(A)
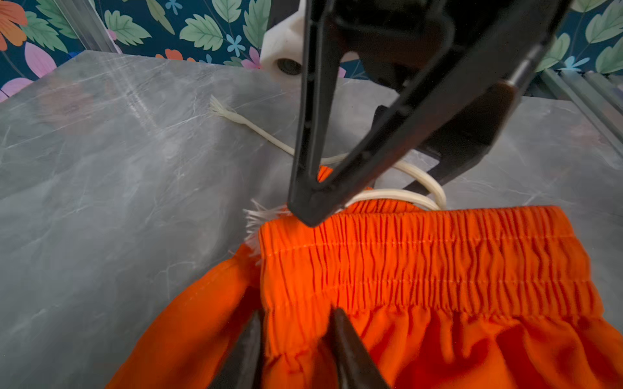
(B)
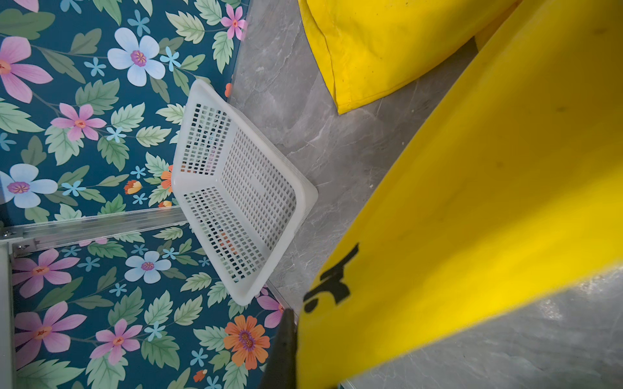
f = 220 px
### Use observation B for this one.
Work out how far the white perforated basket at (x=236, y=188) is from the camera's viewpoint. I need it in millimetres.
541 millimetres

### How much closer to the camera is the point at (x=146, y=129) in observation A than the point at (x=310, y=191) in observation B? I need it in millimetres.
114 millimetres

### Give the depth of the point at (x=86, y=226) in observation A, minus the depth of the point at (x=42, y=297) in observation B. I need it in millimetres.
-202 millimetres

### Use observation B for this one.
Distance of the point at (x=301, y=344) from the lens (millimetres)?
74 millimetres

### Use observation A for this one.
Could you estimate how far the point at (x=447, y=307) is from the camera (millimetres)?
110 millimetres

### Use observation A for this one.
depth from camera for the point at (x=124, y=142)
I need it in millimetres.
231 millimetres

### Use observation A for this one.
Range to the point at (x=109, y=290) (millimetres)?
149 millimetres

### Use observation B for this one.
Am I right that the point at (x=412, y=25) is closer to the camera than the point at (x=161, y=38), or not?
yes

